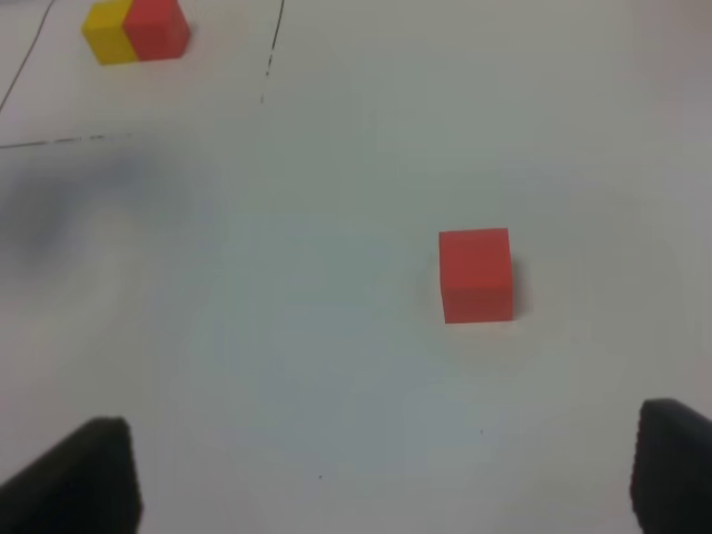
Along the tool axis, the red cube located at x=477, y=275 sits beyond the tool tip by 21.3 centimetres.
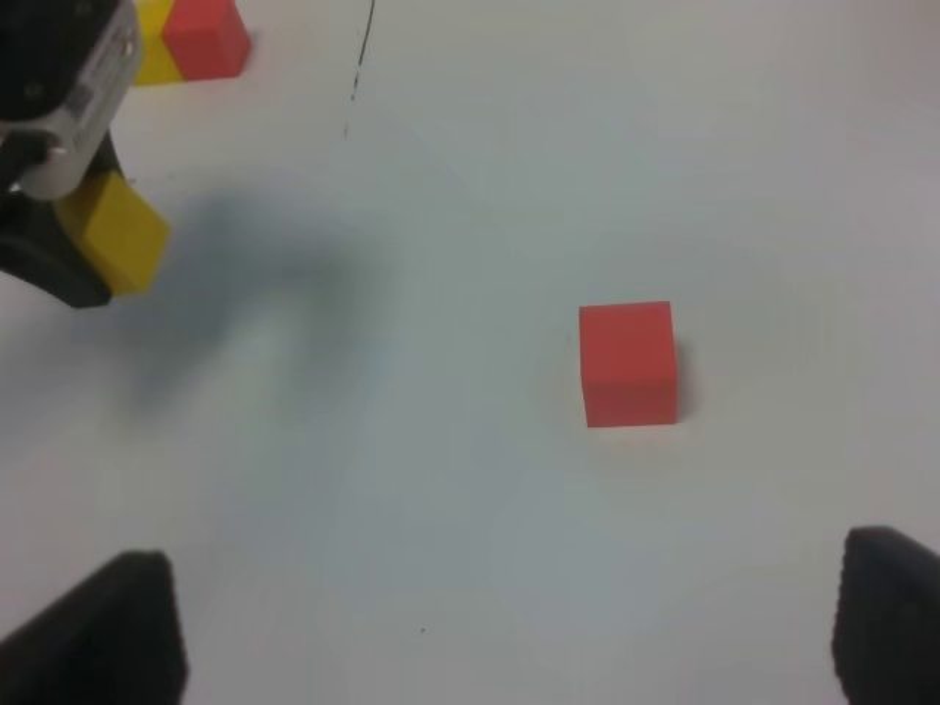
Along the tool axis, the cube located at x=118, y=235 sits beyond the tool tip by 22.4 centimetres.
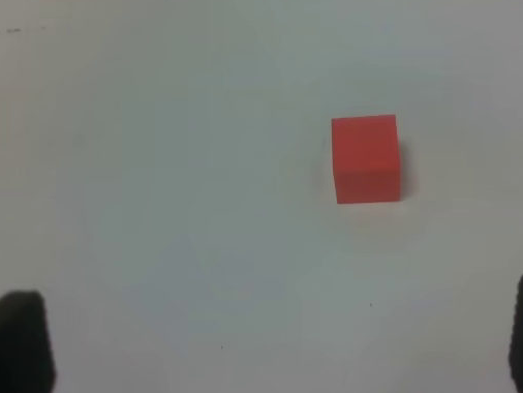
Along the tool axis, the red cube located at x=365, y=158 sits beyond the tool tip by 21.3 centimetres.
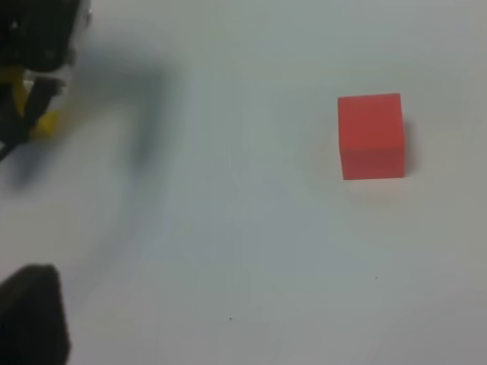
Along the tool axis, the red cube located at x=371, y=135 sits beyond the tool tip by 21.4 centimetres.
